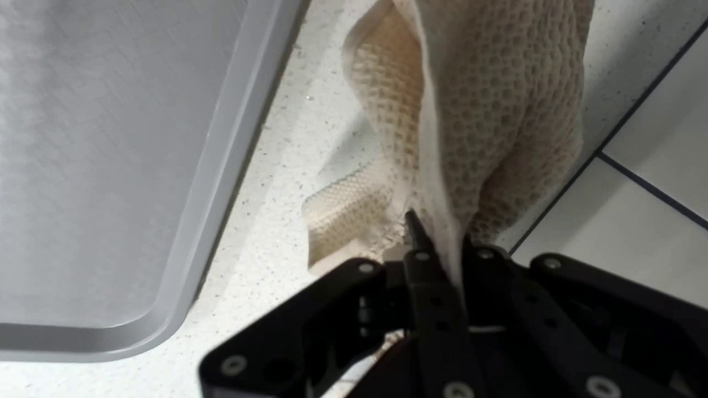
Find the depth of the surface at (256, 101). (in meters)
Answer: That's 0.211 m.
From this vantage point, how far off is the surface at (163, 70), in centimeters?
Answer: The camera is 20.3 cm from the surface at (163, 70).
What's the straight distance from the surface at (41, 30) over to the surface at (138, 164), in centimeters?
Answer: approx 7.6 cm
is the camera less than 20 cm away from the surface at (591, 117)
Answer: No.
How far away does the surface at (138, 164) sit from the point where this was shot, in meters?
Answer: Looks like 0.228 m.
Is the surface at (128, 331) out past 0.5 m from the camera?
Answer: No.
